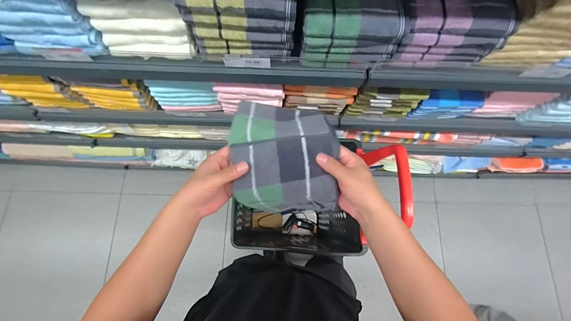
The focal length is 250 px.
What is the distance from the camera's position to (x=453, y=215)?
1.544 m

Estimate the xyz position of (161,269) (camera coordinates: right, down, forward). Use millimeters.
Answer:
(-186, 163, 374)

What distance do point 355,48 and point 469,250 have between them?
1575 mm

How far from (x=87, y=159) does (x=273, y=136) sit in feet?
4.996

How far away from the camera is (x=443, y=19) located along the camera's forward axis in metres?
0.452

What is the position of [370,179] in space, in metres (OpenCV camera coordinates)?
(0.126, 0.029, 0.370)

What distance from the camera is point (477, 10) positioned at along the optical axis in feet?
1.467

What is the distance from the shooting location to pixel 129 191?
64.63 inches

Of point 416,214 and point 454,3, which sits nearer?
point 454,3

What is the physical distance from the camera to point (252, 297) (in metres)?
0.380

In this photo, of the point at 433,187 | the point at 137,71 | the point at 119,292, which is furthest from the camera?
the point at 433,187

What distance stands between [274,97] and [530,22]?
1.770 feet

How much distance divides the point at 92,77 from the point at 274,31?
508mm

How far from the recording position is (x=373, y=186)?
0.369m

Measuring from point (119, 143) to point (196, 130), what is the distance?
0.391m

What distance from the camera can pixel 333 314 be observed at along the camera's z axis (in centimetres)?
34.4

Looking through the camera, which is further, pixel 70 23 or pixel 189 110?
pixel 189 110

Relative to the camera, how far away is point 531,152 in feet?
4.086

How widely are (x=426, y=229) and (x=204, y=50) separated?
1685 mm

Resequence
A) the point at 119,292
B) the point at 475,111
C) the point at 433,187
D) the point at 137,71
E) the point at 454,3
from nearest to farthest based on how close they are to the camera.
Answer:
1. the point at 119,292
2. the point at 454,3
3. the point at 137,71
4. the point at 475,111
5. the point at 433,187

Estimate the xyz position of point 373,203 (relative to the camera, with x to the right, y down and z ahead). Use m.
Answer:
(0.130, 0.063, 0.368)

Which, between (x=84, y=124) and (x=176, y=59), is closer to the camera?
(x=176, y=59)

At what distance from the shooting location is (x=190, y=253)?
1.426m
